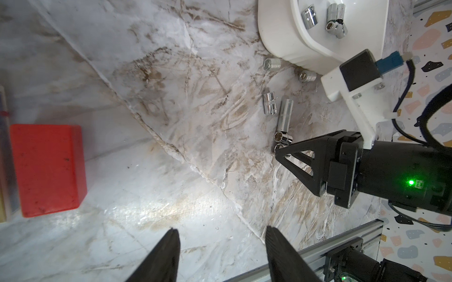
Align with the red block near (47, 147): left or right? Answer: Left
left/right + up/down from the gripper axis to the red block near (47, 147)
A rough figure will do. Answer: Left 12 centimetres, then up 4 centimetres
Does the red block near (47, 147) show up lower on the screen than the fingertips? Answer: No
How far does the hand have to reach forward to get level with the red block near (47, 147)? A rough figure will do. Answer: 3 centimetres
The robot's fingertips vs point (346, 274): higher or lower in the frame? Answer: Higher
